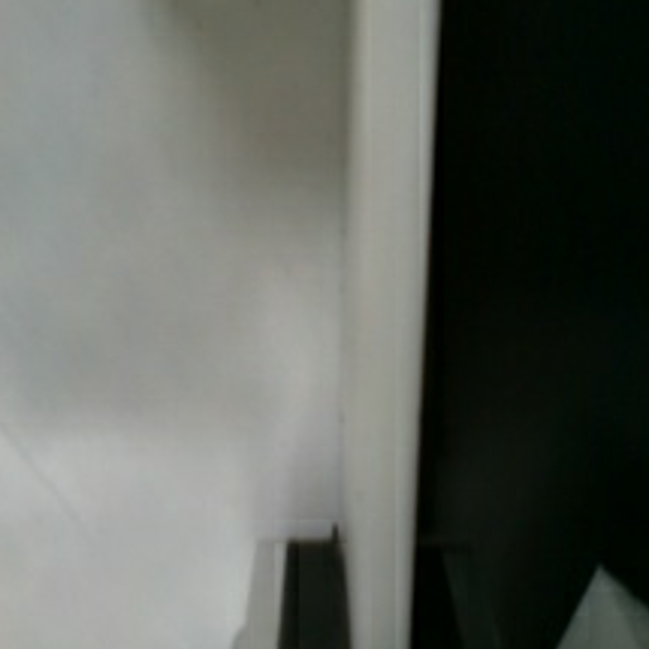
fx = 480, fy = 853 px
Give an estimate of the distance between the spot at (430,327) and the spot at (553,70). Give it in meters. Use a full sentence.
The straight-line distance between the spot at (430,327) and the spot at (553,70) is 0.030 meters.
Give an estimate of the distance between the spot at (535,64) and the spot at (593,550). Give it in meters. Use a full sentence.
The straight-line distance between the spot at (535,64) and the spot at (593,550) is 0.055 meters.
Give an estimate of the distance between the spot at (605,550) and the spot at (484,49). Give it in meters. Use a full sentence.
The straight-line distance between the spot at (605,550) and the spot at (484,49) is 0.061 meters.
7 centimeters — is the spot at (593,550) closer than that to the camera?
Nope
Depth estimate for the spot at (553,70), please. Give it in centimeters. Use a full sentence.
The spot at (553,70) is at a depth of 7.6 centimeters.
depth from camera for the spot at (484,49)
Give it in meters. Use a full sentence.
Looking through the camera, the spot at (484,49) is about 0.075 meters away.
